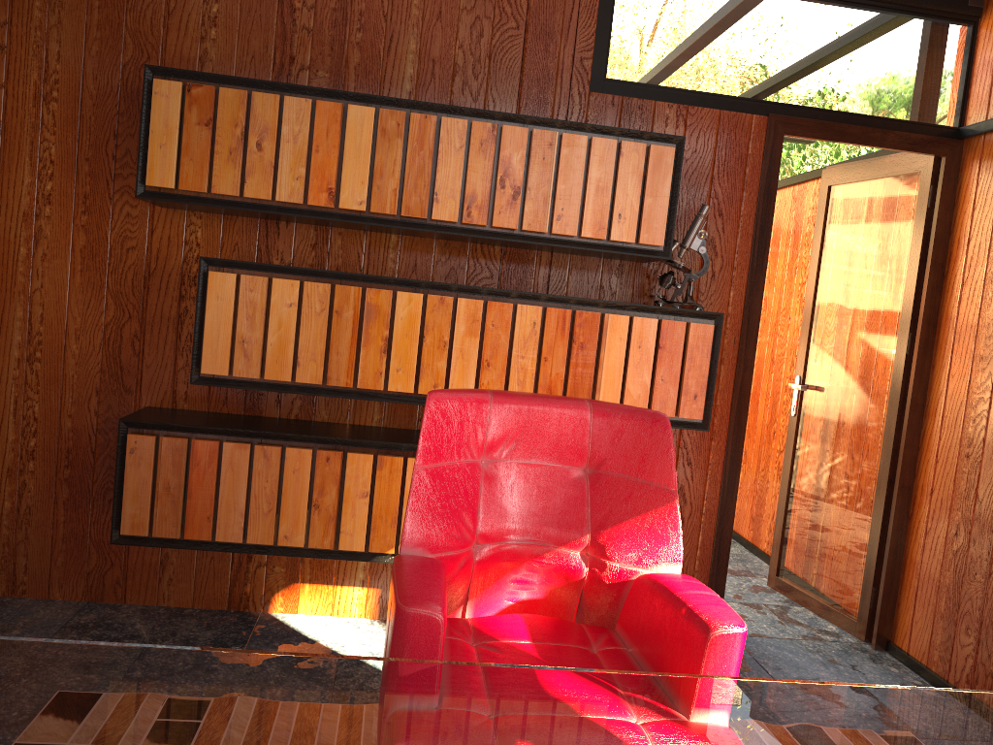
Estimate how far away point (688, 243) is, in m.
2.789
